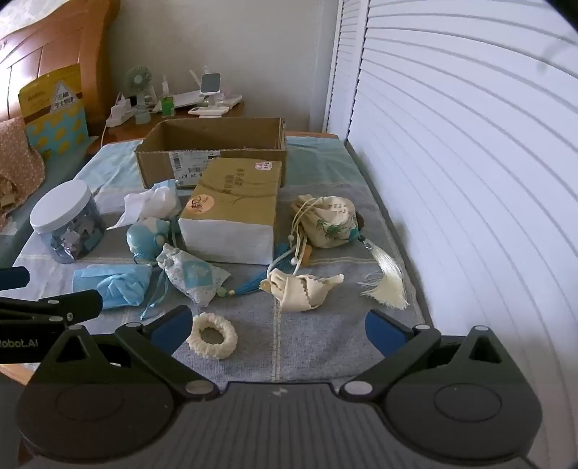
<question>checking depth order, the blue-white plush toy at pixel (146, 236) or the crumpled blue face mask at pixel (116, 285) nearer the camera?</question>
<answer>The crumpled blue face mask, it seems.</answer>
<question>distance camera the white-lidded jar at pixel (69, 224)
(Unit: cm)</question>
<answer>Estimated at 25.0 cm.</answer>
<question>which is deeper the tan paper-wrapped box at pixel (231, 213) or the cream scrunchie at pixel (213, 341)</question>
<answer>The tan paper-wrapped box sits farther back.</answer>
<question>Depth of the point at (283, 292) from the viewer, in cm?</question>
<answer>Around 23.9 cm.</answer>
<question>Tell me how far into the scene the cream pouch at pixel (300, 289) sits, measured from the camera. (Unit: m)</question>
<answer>Roughly 0.234 m from the viewpoint.</answer>
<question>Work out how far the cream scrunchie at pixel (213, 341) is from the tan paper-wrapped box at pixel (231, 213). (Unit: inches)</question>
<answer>Just about 4.8 in.</answer>
